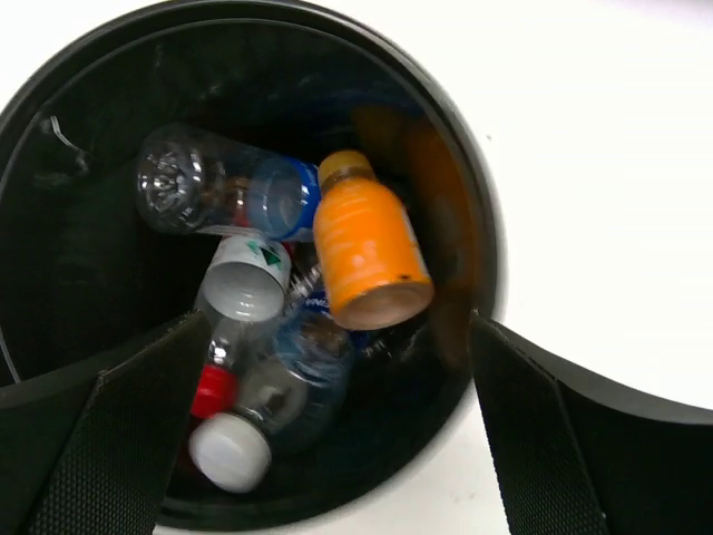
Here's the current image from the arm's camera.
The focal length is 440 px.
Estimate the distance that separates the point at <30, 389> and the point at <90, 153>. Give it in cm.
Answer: approx. 18.8 cm
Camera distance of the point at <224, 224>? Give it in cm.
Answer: approx. 28.1 cm
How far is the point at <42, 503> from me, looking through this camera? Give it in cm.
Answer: approx. 7.4 cm
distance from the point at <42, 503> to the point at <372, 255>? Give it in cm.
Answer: approx. 18.9 cm
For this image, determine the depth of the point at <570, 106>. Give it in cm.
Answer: approx. 46.3 cm
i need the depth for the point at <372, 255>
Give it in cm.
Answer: approx. 24.5 cm
